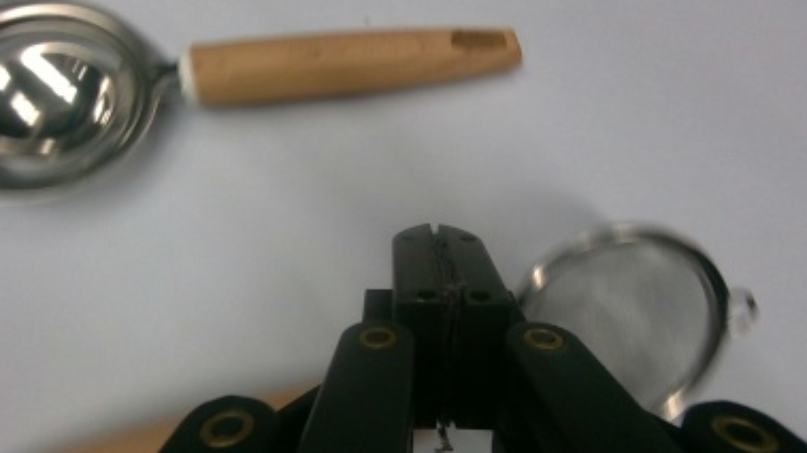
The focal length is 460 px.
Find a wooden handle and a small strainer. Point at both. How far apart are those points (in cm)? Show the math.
Wooden handle: at (314, 66), depth ≈ 15.6 cm
Small strainer: at (633, 307), depth ≈ 16.4 cm
Offset in the image plane ≈ 13.9 cm
Depth offset = 16.4 - 15.6 = 0.8 cm
Total distance = √(offset in the image plane² + depth offset²) = √(13.9² + 0.8²) = 13.9 cm
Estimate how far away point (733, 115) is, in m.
0.19
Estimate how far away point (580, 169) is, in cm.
17.8
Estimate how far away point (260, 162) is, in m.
0.16
